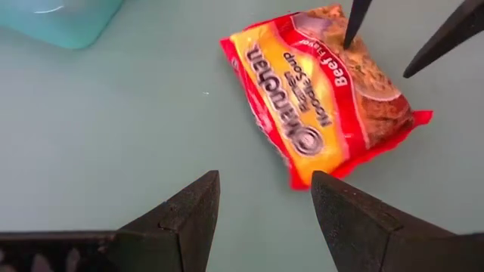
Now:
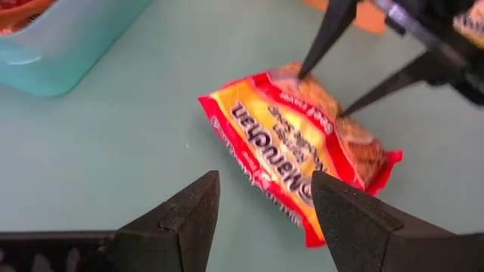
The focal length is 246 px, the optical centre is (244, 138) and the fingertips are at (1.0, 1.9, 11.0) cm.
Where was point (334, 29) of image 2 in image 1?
out of view
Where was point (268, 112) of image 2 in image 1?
[283, 58]
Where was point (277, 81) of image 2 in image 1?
[300, 26]
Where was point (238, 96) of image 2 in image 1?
[256, 39]
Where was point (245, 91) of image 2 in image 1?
[264, 35]
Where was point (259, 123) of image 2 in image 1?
[271, 67]
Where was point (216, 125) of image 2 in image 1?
[236, 66]
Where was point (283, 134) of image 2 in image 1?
[293, 81]
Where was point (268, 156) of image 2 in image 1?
[275, 100]
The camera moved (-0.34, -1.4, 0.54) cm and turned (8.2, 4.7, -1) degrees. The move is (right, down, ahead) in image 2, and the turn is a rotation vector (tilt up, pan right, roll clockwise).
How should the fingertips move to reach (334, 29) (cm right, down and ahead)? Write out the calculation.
Match in image 1: out of view, so can't triangulate
Depth: about 18.6 cm
Right of the camera: about 6.9 cm
Down from the camera: about -8.4 cm
From the fingertips = (right, down, depth) - fingertips = (6.9, -8.4, 18.6) - (1.0, 1.9, 11.0) = (5.9, -10.3, 7.6) cm
Between the fingers? no
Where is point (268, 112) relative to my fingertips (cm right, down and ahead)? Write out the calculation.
Match in image 1: (283, 58)
Lens distortion: small, but the parallax is too slight for a reliable depth
Depth: about 18.4 cm
Right of the camera = (x - centre x) * depth / focal length = (268 - 244) * 18.4 / 246 = 1.8 cm
Down from the camera = (y - centre y) * depth / focal length = (112 - 138) * 18.4 / 246 = -1.9 cm
From the fingertips = (right, down, depth) - fingertips = (1.8, -1.9, 18.4) - (1.0, 1.9, 11.0) = (0.8, -3.8, 7.4) cm
Between the fingers? no
